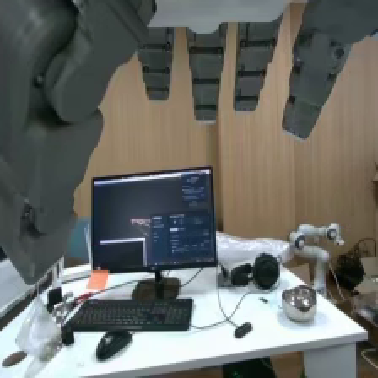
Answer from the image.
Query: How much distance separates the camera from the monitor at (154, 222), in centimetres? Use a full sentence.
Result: From the lens, the monitor at (154, 222) is about 101.7 centimetres away.
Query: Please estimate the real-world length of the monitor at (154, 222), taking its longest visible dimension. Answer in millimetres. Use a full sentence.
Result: The actual length of the monitor at (154, 222) is close to 539 millimetres.
